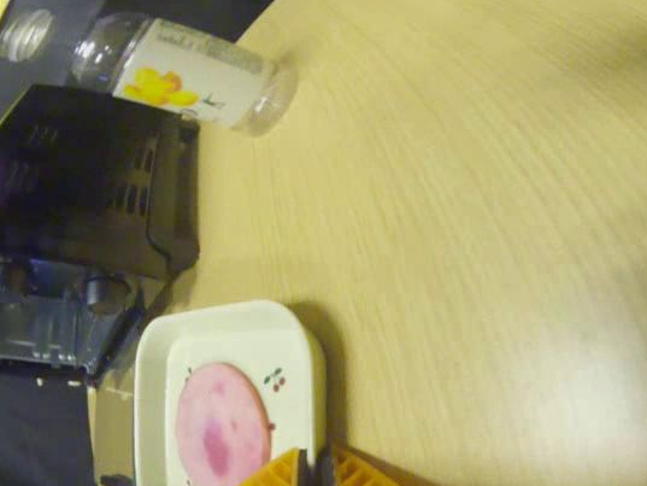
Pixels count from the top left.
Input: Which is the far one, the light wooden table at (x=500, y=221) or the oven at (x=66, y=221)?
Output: the oven
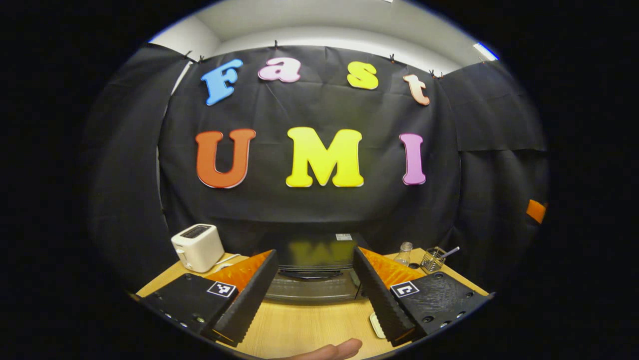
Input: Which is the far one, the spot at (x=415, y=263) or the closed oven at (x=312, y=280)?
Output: the spot at (x=415, y=263)
